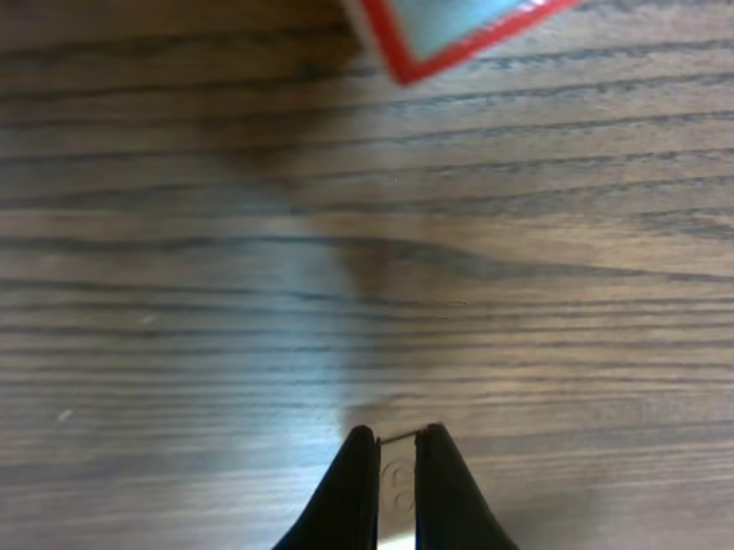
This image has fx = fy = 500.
In this image, the depth of the surface at column 152, row 208 is roughly 9.3cm.
The distance between the lens and the surface at column 461, row 355 is 12.3cm.
The camera is separated from the surface at column 451, row 433 by 14.1cm.
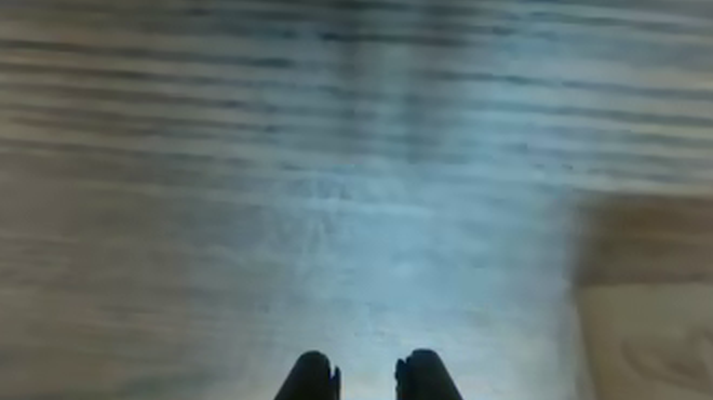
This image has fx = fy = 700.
In this image, the depth of the surface at column 634, row 3 is roughly 8.4cm.
The distance between the lens and the surface at column 606, row 50 is 8.9cm.
The camera is separated from the surface at column 72, row 115 by 10.4cm.
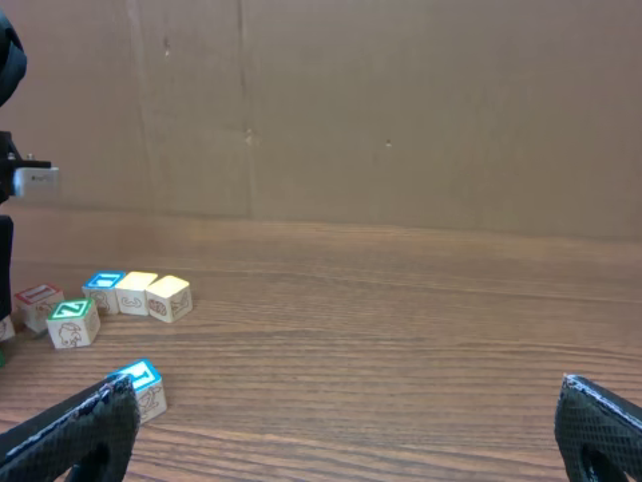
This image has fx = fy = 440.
In this image, the depth of the surface at column 113, row 105 is roughly 60.6cm.
The distance between the lens and the surface at column 503, row 421 is 31.2cm.
The camera is separated from the surface at column 395, row 85 by 54.6cm.
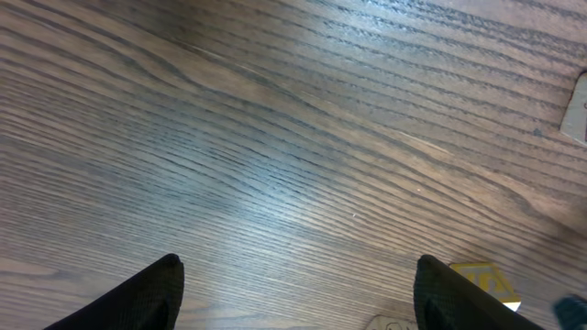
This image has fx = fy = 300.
In this image, the depth of the surface at column 468, row 98 is roughly 13.7cm.
The distance between the lens and the surface at column 168, row 265 is 8.6cm.
The camera is separated from the surface at column 281, row 280 by 19.9cm.
